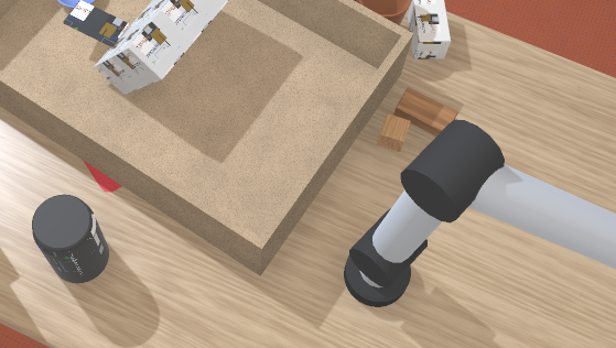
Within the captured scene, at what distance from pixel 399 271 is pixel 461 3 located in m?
1.346

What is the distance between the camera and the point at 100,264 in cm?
118.9

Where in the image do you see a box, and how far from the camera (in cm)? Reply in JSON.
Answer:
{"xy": [429, 28], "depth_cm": 135.1}

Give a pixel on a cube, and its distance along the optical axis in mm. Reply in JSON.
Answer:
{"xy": [393, 132], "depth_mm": 1293}

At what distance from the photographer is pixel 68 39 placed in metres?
1.362

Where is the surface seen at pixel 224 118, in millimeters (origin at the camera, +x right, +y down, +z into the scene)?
(-129, -86, 1323)

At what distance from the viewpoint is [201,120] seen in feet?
4.327

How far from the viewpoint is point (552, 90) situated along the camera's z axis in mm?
1383

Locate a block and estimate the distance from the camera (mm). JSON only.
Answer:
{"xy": [424, 111], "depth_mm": 1325}

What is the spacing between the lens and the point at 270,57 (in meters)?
1.371

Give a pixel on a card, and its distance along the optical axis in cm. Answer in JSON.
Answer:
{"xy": [96, 23], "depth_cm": 131.3}

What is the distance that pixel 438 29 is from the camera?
53.21 inches

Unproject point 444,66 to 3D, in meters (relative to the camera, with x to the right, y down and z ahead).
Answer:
(0.219, -0.173, 1.389)

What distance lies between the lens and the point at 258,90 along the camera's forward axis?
4.416 ft

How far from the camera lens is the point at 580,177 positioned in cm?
132.4
